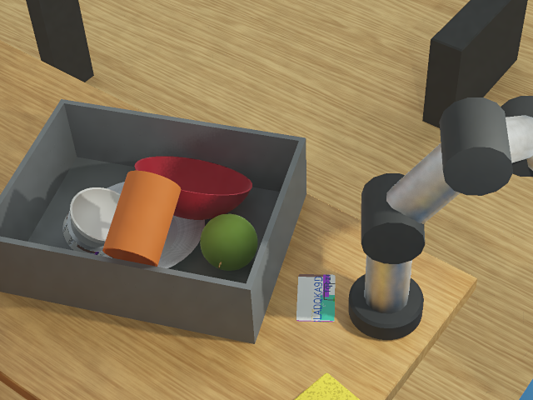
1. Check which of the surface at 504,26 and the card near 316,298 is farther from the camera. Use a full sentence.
Of the surface at 504,26 and the card near 316,298, the one sitting further away is the surface at 504,26.
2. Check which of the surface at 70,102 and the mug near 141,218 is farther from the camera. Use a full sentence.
Of the surface at 70,102 and the mug near 141,218, the one sitting further away is the surface at 70,102.
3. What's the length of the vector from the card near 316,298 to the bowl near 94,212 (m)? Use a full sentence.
The segment joining the card near 316,298 and the bowl near 94,212 has a length of 0.35 m.
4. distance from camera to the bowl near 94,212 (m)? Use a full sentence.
Seen from the camera, the bowl near 94,212 lies at a depth of 1.47 m.
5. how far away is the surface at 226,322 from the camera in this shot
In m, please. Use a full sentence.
The depth of the surface at 226,322 is 1.37 m.
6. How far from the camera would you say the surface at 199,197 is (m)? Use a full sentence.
The surface at 199,197 has a depth from the camera of 1.41 m.
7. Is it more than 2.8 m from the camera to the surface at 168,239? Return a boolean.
False
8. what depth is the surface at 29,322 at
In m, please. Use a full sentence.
Along the camera's viewing axis, the surface at 29,322 is 1.42 m out.
